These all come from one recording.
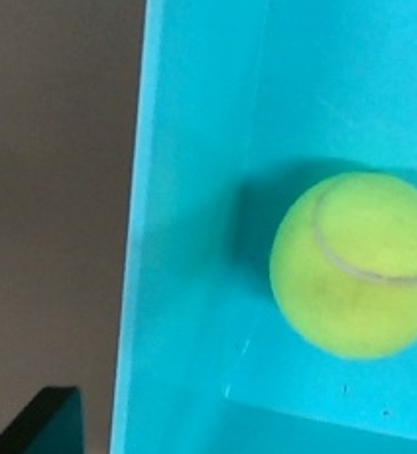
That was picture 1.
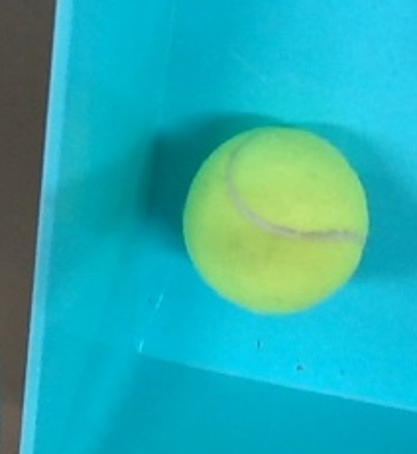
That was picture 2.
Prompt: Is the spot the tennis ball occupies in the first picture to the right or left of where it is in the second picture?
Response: right

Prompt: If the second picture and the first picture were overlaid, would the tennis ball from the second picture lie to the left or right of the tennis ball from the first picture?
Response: left

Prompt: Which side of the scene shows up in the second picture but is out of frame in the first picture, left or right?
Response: right

